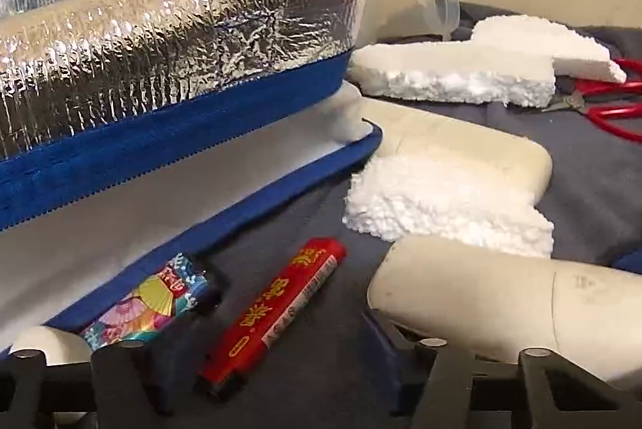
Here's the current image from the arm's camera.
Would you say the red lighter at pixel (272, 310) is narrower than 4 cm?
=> yes
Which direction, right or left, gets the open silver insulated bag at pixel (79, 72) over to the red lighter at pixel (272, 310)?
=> right
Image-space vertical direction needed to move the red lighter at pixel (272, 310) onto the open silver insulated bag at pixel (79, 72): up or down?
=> up
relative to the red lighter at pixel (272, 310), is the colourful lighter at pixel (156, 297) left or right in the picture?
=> left
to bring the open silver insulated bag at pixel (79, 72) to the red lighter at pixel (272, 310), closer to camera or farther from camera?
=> farther
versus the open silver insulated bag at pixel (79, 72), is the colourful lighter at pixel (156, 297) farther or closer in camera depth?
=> farther
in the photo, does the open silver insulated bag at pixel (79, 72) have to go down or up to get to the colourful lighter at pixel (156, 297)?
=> down
